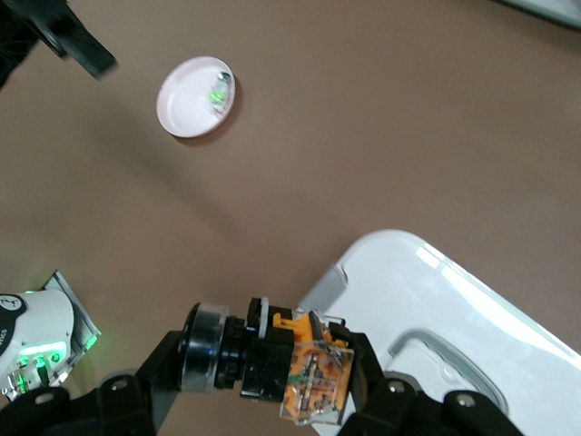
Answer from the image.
Figure out whether the box at (454, 309) or the switch at (300, 364) is nearer the camera.

The switch

Figure out whether the spot at (43, 127) or the spot at (133, 267) is nearer the camera.

The spot at (133, 267)

Figure out whether the spot at (153, 335) or the spot at (565, 234) is nearer the camera.

The spot at (565, 234)

Figure out whether the spot at (344, 99) or the spot at (362, 324) is nearer the camera.

The spot at (362, 324)

In this picture, how far from the camera is the spot at (103, 276)? Use cm.

About 72.1 centimeters

